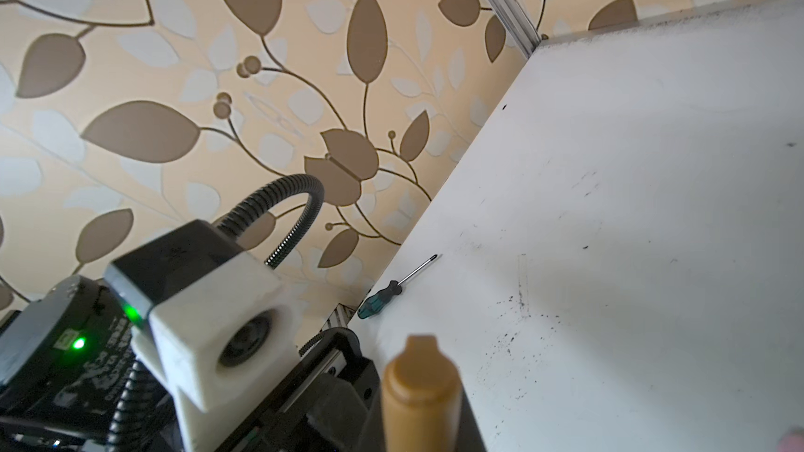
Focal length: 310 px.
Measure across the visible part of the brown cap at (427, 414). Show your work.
True size ≈ 1.3 cm
Edge pixels: (382, 412), (459, 417)
Size in pixels = √((459 − 382)² + (417 − 412)²) = 77 px
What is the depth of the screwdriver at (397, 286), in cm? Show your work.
True size ≈ 19.8 cm
Edge pixels: (358, 316), (438, 256)
Size in pixels = √((438 − 358)² + (316 − 256)²) = 100 px
Distance = focal length × true size ÷ size in pixels = 310 × 19.8 ÷ 100 = 61.4 cm
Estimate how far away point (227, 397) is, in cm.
9.2
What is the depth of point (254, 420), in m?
0.132
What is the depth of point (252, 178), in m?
0.602
